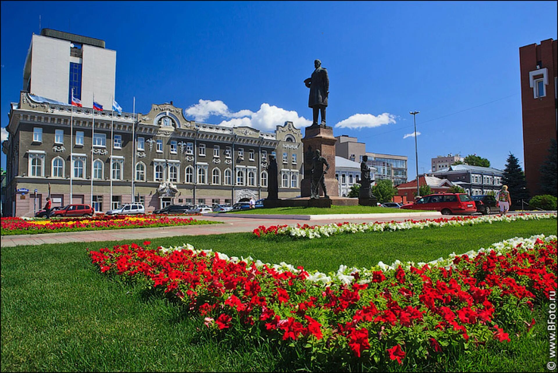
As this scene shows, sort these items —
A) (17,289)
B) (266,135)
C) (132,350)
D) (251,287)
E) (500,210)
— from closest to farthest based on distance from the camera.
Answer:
(17,289), (132,350), (251,287), (500,210), (266,135)

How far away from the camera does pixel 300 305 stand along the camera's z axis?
288cm

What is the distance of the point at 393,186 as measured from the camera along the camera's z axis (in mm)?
79500

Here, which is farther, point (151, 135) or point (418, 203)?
point (151, 135)

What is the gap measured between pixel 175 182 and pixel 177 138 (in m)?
5.76

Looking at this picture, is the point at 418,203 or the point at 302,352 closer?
the point at 302,352

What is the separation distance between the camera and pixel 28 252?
682 cm

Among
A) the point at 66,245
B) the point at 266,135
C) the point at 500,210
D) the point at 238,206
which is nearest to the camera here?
the point at 66,245

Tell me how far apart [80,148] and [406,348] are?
4793cm

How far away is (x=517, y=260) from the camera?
15.1 ft

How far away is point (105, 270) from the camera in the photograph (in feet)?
15.2

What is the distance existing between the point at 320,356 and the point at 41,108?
47067 millimetres

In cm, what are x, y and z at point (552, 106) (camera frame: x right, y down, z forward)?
(111, -33, 160)

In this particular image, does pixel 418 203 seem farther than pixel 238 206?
No

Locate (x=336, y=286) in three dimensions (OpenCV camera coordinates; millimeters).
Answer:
(508, 888, 3516)

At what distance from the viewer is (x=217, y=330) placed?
9.85 feet

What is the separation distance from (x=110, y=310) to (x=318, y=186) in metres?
18.8

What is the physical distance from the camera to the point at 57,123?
1668 inches

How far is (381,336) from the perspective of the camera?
2.55m

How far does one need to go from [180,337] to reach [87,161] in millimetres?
46904

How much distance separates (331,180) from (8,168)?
3614 centimetres

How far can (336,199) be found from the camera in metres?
22.4

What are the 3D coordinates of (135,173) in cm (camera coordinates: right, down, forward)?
(-1748, -160, 4822)
